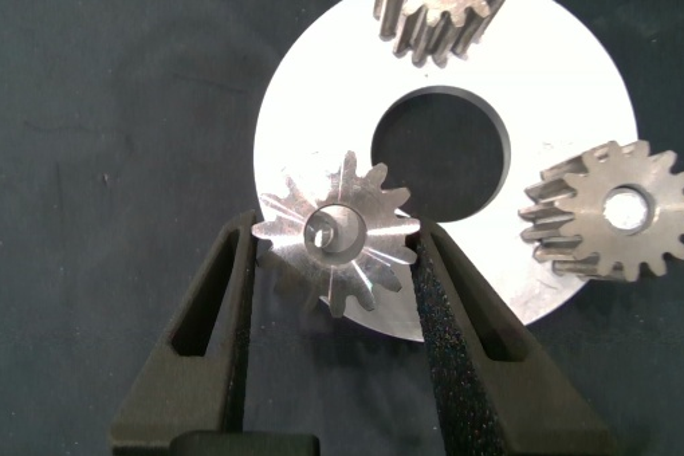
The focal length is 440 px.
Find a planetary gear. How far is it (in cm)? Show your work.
Position in the image: (433, 27)
Edges: (380, 33), (482, 33)
Size in the image = 482 - 380 = 102 px
True size ≈ 3.6 cm
Distance from the camera = focal length × true size / size in the image = 440 × 3.6 / 102 = 15.5 cm
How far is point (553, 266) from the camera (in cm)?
15.6
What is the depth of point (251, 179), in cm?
17.4
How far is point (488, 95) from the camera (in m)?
0.164
